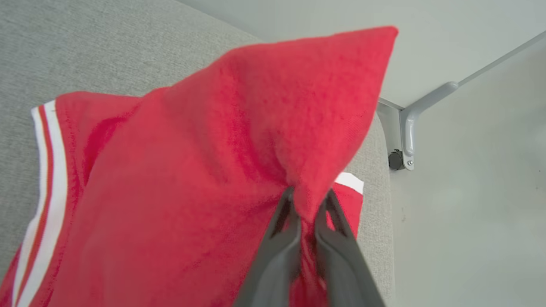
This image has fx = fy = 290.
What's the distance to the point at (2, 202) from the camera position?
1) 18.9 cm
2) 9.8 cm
1) 18.9 cm
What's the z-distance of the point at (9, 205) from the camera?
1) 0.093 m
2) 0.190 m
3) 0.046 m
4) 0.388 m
2) 0.190 m
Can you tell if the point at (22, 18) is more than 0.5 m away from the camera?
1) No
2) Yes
1) No
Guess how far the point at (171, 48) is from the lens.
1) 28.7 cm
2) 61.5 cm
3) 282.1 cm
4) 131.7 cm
1) 28.7 cm
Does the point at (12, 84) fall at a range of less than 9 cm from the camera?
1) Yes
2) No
2) No
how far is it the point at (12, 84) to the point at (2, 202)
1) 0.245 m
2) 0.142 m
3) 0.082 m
3) 0.082 m
